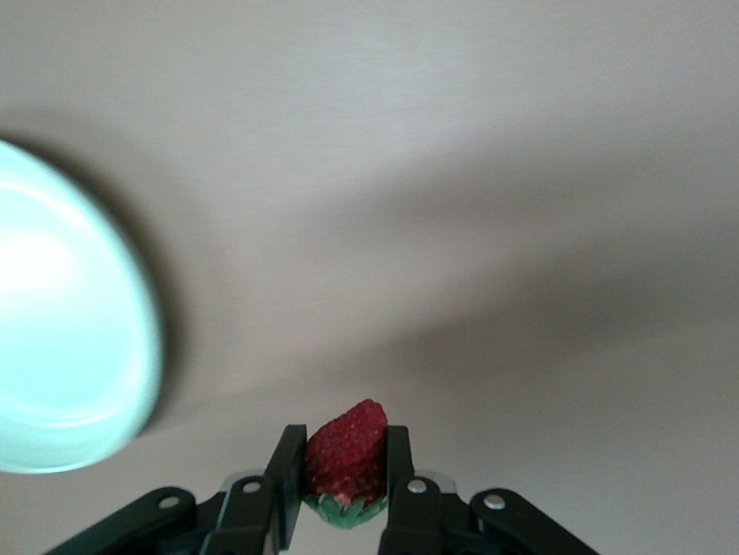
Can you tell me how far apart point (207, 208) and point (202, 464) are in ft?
0.52

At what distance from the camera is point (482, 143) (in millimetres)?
201

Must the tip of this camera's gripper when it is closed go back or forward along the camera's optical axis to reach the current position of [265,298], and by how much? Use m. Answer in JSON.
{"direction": "forward", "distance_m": 0.074}

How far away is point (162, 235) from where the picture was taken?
236mm

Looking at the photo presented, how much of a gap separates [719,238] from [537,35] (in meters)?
0.12

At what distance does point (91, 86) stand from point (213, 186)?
0.08 meters

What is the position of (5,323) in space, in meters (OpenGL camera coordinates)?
(-0.216, -0.024, -0.260)

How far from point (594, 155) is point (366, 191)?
0.338ft

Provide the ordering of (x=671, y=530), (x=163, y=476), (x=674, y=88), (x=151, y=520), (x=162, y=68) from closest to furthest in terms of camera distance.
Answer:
(x=151, y=520), (x=674, y=88), (x=162, y=68), (x=671, y=530), (x=163, y=476)

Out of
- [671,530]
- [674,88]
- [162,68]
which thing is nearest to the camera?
[674,88]

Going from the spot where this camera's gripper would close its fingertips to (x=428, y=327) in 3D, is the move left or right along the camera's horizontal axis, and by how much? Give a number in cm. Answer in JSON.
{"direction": "right", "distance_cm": 3.9}

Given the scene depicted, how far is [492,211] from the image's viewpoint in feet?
0.69

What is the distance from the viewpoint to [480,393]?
0.24 meters

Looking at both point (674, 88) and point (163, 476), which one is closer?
point (674, 88)

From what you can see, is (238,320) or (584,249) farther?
(238,320)

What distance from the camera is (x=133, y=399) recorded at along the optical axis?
0.803 ft

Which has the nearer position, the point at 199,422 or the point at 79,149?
the point at 79,149

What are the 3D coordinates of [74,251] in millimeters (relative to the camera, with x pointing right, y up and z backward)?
(-162, 17, -241)

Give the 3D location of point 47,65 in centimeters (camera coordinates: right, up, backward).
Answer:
(-16.0, 10.7, -21.8)

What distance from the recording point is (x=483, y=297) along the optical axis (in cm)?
22.1

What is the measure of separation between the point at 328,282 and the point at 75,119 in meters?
0.15

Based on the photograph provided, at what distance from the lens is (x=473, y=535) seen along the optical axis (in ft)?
0.34

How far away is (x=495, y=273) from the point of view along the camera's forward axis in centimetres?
21.7

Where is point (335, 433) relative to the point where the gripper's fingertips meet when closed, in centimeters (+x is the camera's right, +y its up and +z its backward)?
(-0.2, 1.3, 1.7)

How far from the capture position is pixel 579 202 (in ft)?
0.66

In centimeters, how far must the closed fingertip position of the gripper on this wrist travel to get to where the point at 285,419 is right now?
10.3

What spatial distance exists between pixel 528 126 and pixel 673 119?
0.195 ft
